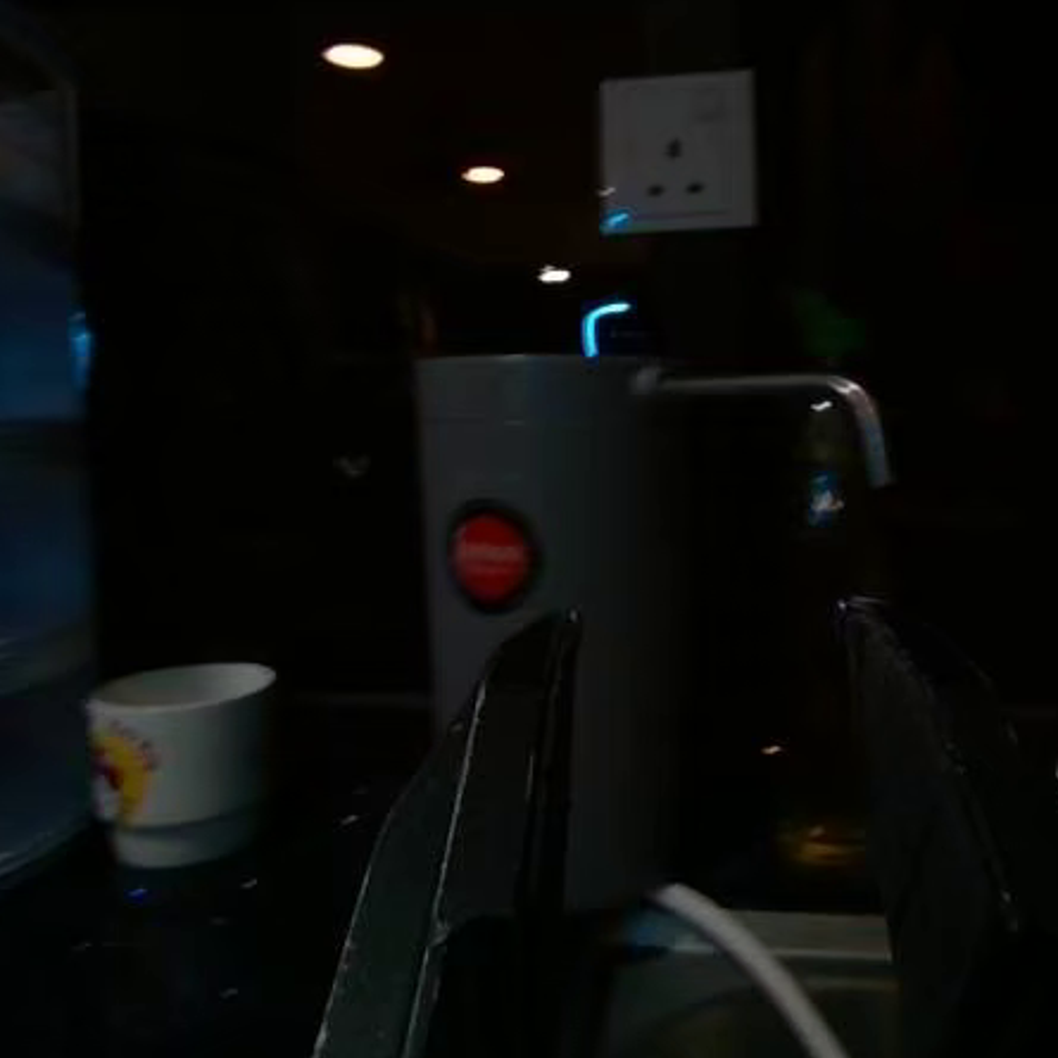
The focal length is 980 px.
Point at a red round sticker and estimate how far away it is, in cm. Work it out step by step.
Position in the image: (490, 545)
Edges: (492, 509), (492, 607)
Span in the image = 607 − 509 = 98 px
Real span ≈ 4.1 cm
Depth = focal length × real span ÷ span in the image = 980 × 4.1 ÷ 98 = 41.0 cm
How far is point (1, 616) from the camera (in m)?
0.470
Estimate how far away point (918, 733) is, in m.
0.084
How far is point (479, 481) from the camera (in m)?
0.403
